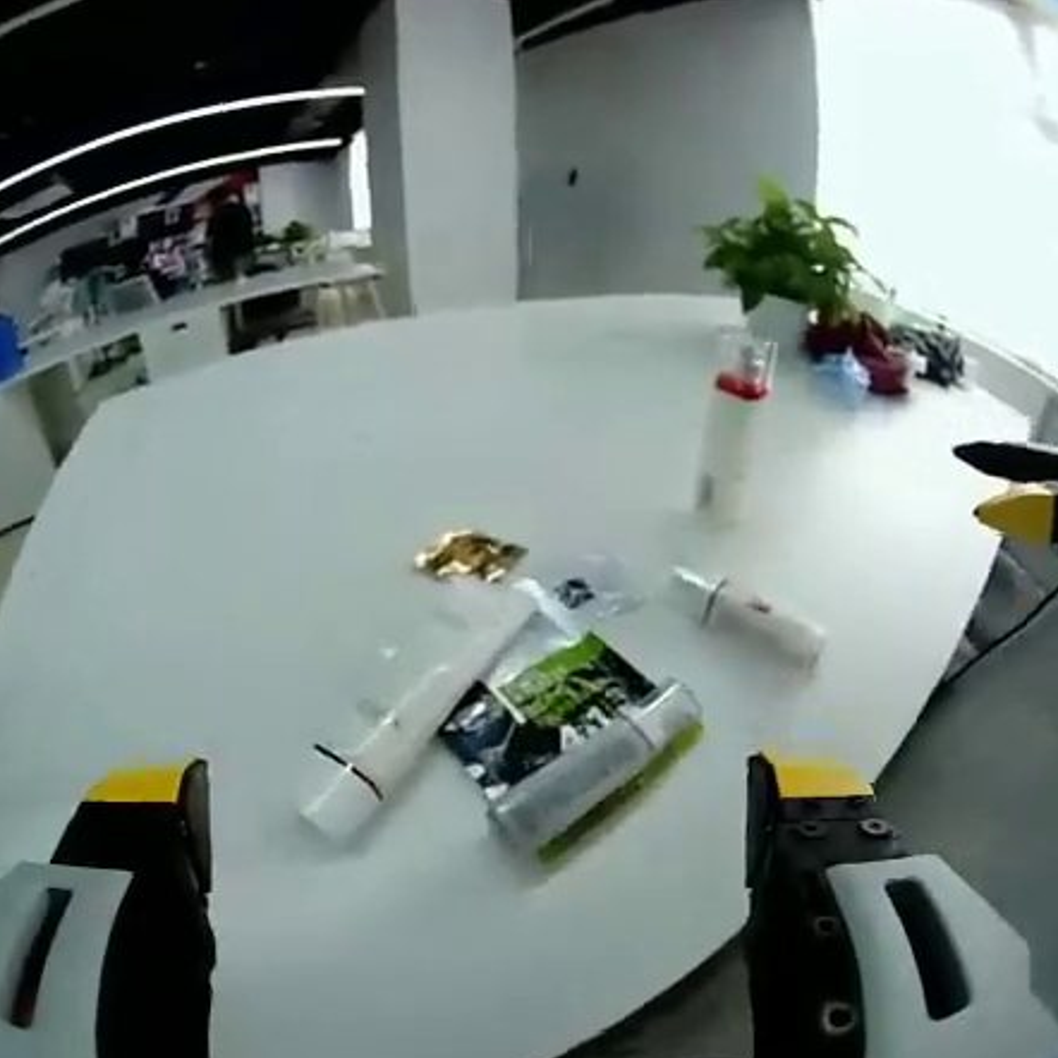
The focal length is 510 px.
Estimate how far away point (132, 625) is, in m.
0.335
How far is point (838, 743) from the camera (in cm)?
22.8
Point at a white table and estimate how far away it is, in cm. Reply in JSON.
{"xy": [245, 534], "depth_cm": 42.6}
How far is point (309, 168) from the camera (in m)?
4.200
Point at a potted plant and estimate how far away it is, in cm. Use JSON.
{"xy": [795, 259], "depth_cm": 68.1}
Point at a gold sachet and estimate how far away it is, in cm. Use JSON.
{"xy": [472, 551], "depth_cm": 39.2}
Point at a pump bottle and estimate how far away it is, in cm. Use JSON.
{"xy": [731, 446], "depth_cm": 35.5}
